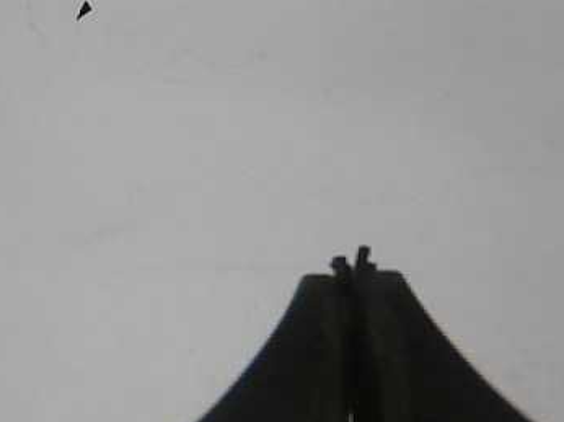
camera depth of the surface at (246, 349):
32 cm
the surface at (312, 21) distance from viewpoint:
37 cm
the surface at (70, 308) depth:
32 cm
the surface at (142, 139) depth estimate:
35 cm
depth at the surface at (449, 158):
35 cm
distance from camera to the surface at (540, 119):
35 cm
